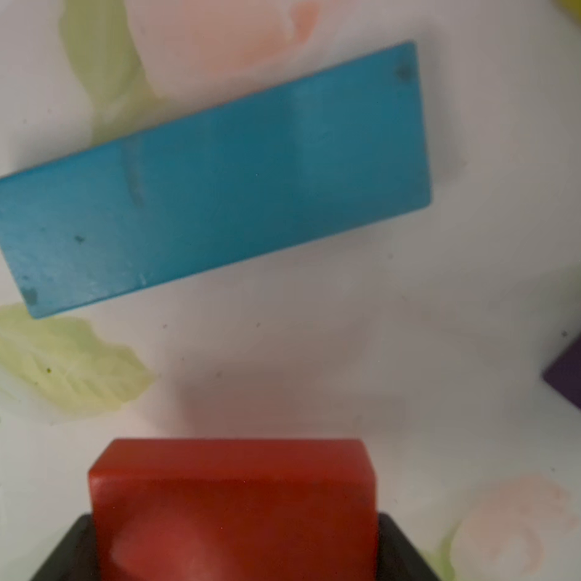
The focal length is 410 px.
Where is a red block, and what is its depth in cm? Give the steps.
Pixel: (225, 521)
Edges: (94, 522), (377, 525)
Span in pixels = √((377 - 94)² + (525 - 522)²) = 283 px
Actual span ≈ 5.7 cm
Depth = focal length × actual span / span in pixels = 410 × 5.7 / 283 = 8.3 cm
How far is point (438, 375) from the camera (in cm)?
11.2
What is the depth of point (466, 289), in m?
0.104
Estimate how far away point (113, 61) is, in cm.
8.9
